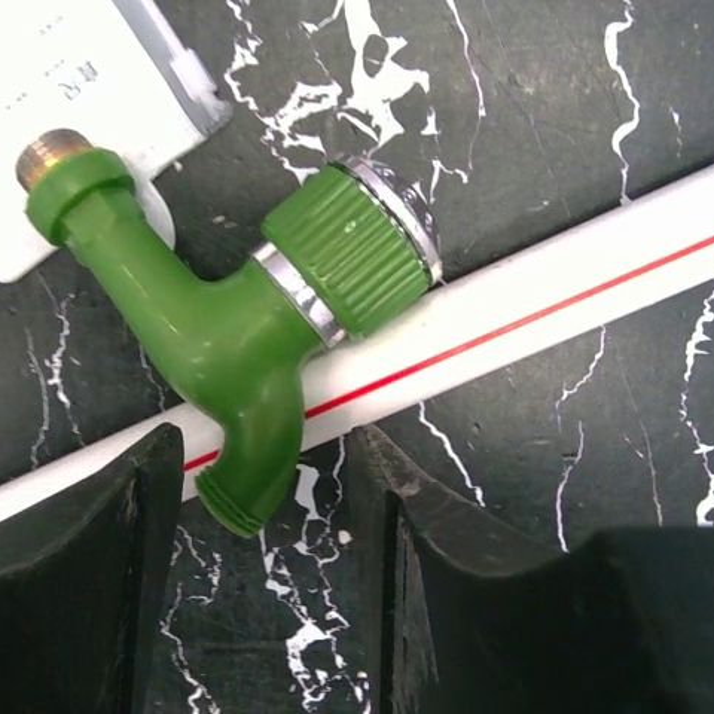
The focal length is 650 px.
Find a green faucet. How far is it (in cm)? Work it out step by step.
Position in the image: (341, 268)
Endpoints: (139, 340), (397, 182)
Span in pixels = √((397 − 139)² + (340 − 182)²) = 303 px
True span ≈ 6.9 cm
Distance = focal length × true span ÷ span in pixels = 650 × 6.9 ÷ 303 = 14.8 cm
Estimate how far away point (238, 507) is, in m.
0.15
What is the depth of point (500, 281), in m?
0.16
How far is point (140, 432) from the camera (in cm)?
17.6
